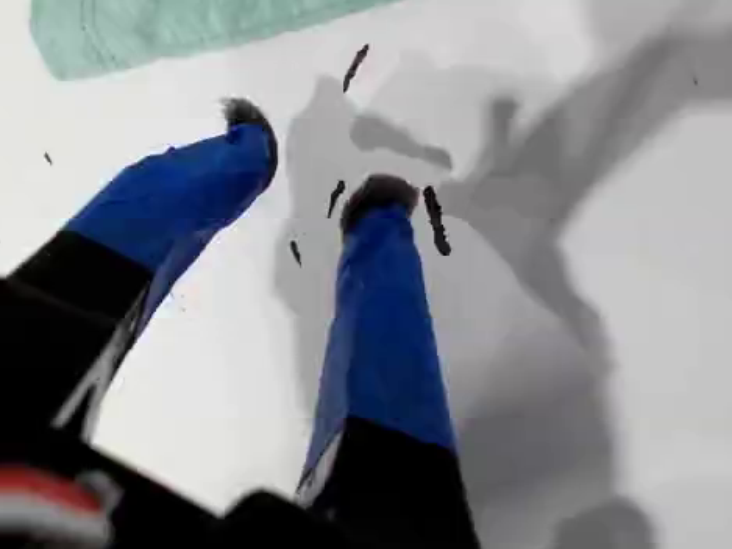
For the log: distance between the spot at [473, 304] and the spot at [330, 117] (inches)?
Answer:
1.9 in
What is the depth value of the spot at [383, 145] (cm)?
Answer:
15.5 cm
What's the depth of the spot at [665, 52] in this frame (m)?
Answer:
0.130 m
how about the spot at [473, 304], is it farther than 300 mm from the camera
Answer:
no
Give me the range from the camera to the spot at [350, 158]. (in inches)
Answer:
6.2 in
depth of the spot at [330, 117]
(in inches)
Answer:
6.2 in
